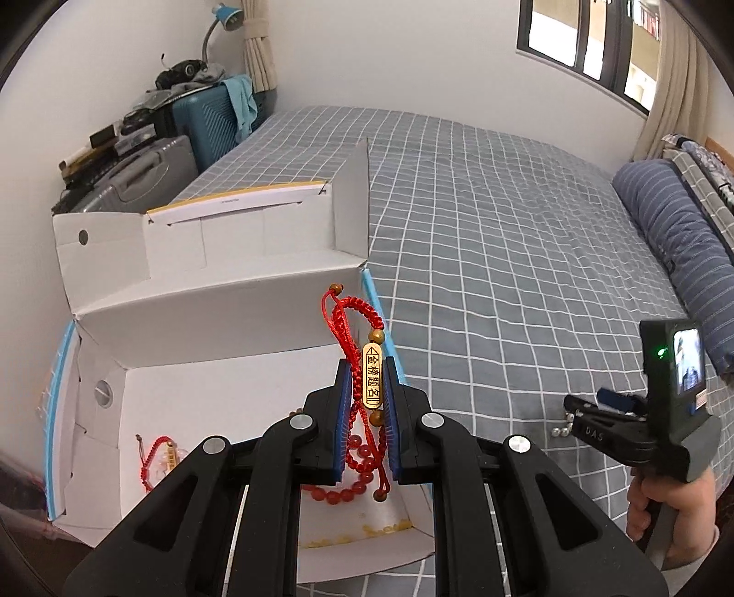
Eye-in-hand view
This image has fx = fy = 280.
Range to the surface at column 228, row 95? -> 693 millimeters
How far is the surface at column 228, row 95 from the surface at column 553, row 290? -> 1095 millimeters
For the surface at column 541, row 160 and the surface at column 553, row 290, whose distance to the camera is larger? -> The surface at column 541, row 160
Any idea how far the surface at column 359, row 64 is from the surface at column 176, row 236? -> 961 millimeters
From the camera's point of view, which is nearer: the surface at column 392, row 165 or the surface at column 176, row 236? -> The surface at column 176, row 236
